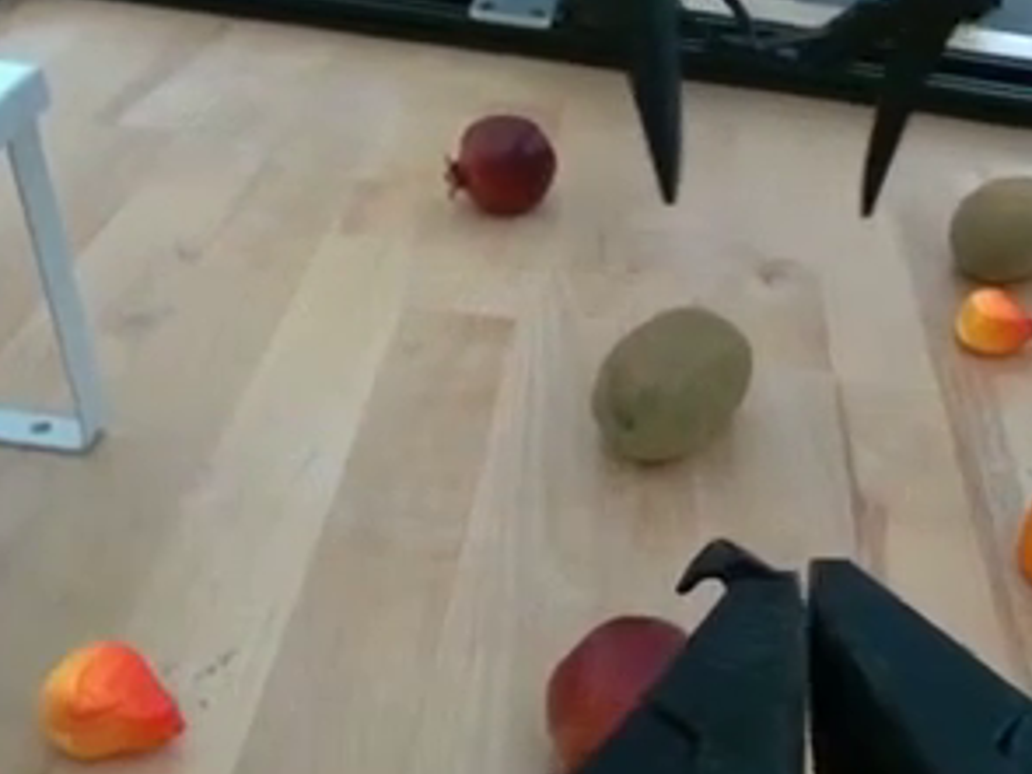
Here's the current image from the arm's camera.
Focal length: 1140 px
Taking the olive-brown oval fruit seen at (1012, 229) as the fixed target, in which direction, right or left, must the red fruit seen at (509, 159) travel within the frame?
(A) left
(B) right
(B)

Does the red fruit seen at (509, 159) have a width above 8.7 cm?
(A) No
(B) Yes
(A)

